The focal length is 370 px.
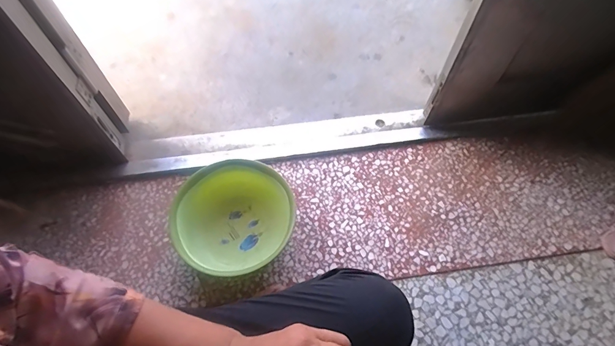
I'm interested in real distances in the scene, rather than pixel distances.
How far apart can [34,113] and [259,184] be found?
0.633 metres

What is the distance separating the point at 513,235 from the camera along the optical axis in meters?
0.861

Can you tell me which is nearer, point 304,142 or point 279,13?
point 304,142

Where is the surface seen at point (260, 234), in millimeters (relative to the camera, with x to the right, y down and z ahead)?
(-111, 142, 859)

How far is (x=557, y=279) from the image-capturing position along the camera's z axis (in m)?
0.815

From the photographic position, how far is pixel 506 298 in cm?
79.4

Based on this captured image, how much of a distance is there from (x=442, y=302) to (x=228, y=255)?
48.0 cm

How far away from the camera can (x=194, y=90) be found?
1082 mm

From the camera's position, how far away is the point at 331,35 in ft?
3.908

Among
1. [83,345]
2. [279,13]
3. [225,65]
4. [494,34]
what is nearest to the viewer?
[83,345]

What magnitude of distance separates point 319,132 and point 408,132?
0.244 metres

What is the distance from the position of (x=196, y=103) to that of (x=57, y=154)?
1.504ft

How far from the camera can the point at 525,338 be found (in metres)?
0.755

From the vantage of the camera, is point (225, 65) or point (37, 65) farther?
point (225, 65)

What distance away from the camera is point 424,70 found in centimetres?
113.7

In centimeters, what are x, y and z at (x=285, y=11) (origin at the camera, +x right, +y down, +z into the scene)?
(-7.4, -54.9, 125.8)

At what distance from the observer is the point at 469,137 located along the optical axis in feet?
3.265

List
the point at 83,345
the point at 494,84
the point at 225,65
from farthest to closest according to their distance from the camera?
the point at 225,65
the point at 494,84
the point at 83,345

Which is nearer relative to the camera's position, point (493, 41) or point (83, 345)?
point (83, 345)

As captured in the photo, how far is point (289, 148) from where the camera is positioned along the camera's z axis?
97.0 centimetres

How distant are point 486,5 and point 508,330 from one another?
2.117ft

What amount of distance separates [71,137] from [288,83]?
2.148ft

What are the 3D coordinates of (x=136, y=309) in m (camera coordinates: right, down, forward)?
(-0.154, 0.123, 0.331)
